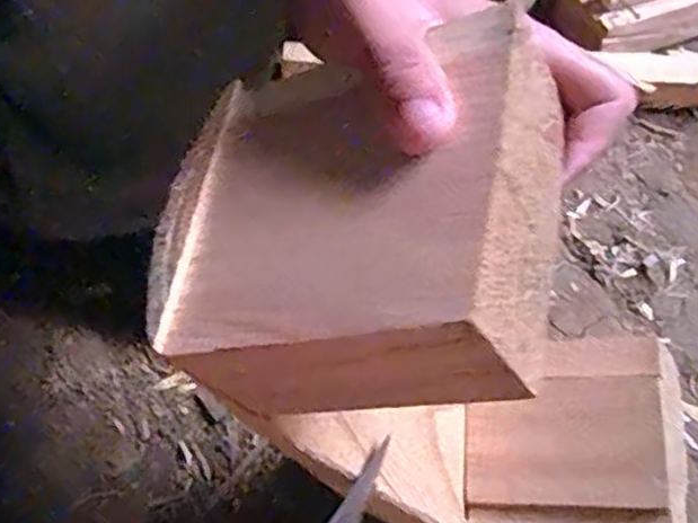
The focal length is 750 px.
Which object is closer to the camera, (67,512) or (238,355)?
(238,355)

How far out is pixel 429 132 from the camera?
0.213 metres

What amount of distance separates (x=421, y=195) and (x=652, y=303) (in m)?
0.358

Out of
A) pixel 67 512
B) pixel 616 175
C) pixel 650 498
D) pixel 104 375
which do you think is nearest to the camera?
pixel 650 498

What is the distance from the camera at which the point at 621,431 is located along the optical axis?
0.375 meters

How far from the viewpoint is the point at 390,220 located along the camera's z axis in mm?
216

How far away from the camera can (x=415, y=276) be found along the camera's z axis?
0.199 metres

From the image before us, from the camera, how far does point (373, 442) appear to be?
327mm

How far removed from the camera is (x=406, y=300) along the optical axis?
0.643 feet

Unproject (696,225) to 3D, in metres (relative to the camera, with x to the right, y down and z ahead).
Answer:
(0.251, -0.025, 0.548)

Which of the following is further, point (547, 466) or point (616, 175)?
point (616, 175)

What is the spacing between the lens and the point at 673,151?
58.6 centimetres

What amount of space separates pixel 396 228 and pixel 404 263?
0.014 m

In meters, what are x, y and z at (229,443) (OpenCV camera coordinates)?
(-0.075, 0.115, 0.469)

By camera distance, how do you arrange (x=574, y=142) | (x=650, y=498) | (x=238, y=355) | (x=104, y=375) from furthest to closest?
(x=104, y=375)
(x=650, y=498)
(x=574, y=142)
(x=238, y=355)

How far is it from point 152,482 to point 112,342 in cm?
10.0

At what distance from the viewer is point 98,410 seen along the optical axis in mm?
479

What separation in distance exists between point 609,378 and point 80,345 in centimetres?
33.2

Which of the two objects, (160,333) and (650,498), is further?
(650,498)

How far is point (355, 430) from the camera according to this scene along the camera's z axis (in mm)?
321

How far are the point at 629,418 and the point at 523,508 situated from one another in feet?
0.232

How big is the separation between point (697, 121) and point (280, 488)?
428 mm

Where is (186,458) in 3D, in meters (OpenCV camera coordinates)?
(-0.102, 0.123, 0.466)
